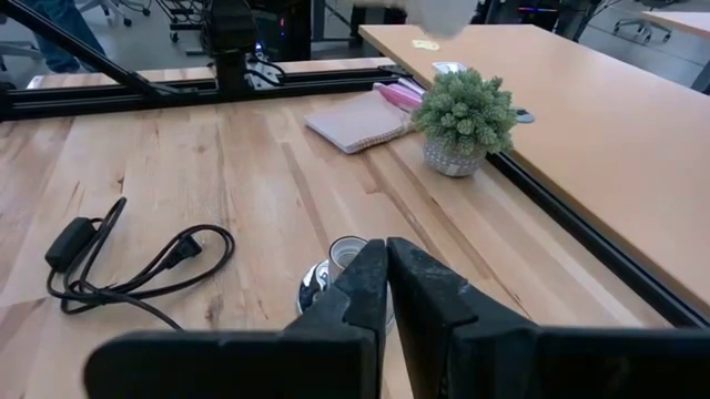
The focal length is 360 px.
| the plant - width (inches) | 5 |
